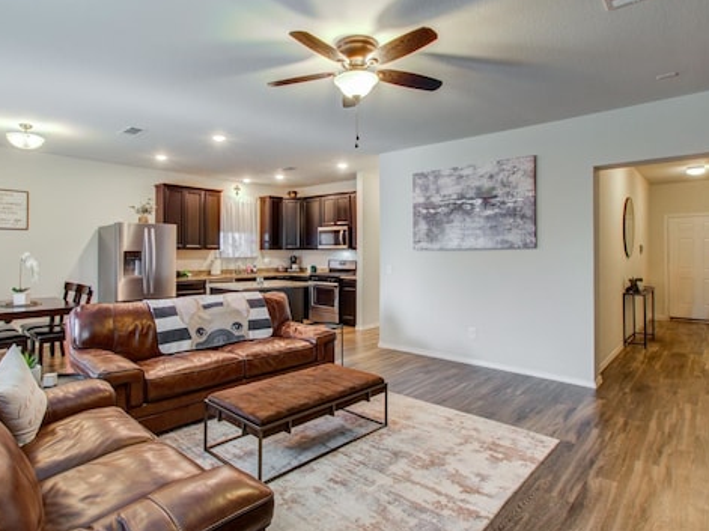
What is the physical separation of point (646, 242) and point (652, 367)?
4.30 metres

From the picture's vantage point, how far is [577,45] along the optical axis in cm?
288

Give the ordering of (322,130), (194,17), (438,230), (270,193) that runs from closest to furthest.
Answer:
(194,17)
(322,130)
(438,230)
(270,193)

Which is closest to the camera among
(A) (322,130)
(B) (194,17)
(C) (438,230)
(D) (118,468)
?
(D) (118,468)

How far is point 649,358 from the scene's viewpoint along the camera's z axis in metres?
5.78

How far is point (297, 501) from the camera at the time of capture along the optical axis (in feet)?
7.85

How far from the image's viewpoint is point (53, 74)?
296 cm

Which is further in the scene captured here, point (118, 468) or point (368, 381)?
point (368, 381)

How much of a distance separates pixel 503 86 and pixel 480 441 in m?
2.74

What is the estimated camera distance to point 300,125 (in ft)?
14.6

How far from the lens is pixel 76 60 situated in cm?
276

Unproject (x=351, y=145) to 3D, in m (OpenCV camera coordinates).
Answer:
(-0.06, -1.51, 5.38)

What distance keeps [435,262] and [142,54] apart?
13.1 ft

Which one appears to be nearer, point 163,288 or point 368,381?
point 368,381

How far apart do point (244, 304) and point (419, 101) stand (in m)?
2.53

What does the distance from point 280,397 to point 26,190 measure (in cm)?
497

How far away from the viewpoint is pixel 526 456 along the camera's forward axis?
3013mm

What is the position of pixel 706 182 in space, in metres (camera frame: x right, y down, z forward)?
(6.35, -1.52, 8.38)

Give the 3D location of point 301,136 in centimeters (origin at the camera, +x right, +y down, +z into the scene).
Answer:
(-62, -148, 485)

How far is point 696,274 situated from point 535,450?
7.54 m

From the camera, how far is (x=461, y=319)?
5.39 m

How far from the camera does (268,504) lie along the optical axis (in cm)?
145

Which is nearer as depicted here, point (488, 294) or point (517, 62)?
point (517, 62)
